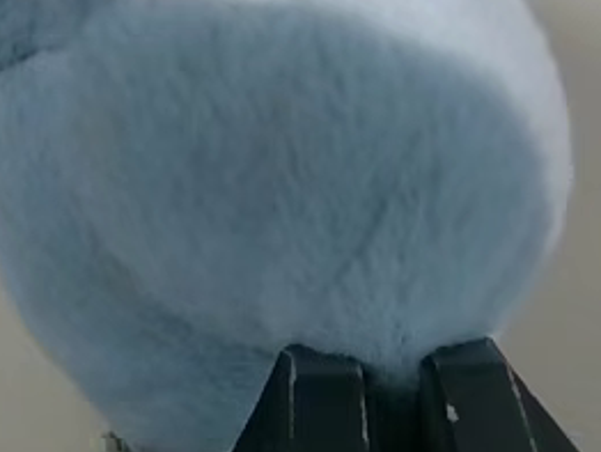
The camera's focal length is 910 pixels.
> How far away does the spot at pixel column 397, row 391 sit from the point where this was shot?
8.3 centimeters
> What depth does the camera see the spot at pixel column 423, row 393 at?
8.0 centimeters
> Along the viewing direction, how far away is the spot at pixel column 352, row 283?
8.3 centimeters
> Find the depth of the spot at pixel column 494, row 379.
7.8 centimeters
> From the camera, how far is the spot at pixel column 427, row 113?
8.4 centimeters
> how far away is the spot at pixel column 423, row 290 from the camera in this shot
8.3 centimeters
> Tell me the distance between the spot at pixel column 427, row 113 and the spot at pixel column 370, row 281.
1.6 centimeters
